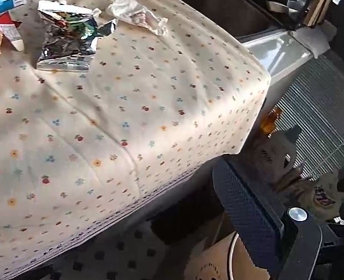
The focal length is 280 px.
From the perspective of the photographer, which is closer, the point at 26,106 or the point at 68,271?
the point at 26,106

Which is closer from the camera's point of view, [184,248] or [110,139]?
[110,139]

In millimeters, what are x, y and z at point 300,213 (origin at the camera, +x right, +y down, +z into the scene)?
(44, 26, 84)

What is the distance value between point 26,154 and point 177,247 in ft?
3.212

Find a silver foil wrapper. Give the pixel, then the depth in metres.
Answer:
[70, 39], 0.291 metres

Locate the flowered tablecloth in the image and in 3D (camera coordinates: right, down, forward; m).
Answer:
(59, 135), at (-0.108, -0.002, 0.251)

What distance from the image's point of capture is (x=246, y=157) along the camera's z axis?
112.6 centimetres

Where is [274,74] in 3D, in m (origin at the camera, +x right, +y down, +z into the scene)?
(0.201, -0.113, 0.491)

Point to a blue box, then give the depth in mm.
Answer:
(4, 2), 272 mm

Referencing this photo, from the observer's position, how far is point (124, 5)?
412 mm

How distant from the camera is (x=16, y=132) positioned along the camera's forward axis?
0.757 feet

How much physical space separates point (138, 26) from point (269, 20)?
0.434 m

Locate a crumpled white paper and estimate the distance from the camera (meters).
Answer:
(136, 14), 0.404 meters

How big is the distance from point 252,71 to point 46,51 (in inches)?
13.01

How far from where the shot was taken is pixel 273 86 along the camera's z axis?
624 mm

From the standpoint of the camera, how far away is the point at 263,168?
1070 millimetres

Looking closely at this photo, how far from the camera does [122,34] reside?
0.387 metres

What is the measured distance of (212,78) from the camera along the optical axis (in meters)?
0.398

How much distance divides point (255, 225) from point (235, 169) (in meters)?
0.023

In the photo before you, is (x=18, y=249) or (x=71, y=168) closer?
(x=71, y=168)

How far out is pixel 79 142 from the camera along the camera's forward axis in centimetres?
25.7
